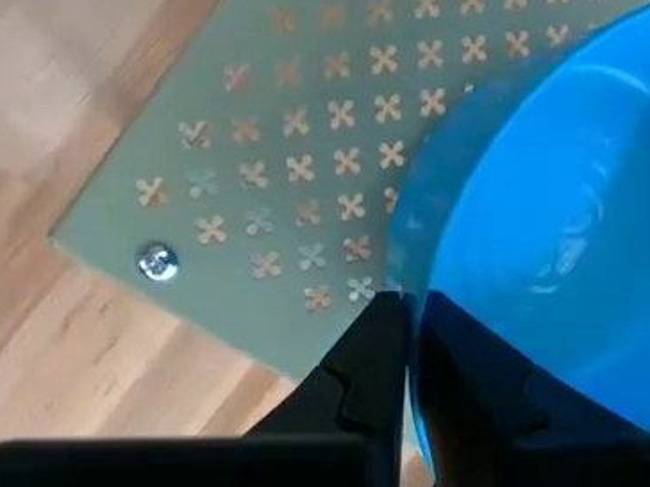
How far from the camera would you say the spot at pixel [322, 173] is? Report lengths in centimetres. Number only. 13.7
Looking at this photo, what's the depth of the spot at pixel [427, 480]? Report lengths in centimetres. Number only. 35.5
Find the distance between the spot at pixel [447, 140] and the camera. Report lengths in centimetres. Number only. 12.6
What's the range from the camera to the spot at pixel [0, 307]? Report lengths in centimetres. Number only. 27.5
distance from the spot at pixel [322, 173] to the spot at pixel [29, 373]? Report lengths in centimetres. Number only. 22.1
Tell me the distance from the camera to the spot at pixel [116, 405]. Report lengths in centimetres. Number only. 30.2
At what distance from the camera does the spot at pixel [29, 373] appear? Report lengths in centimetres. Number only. 28.8
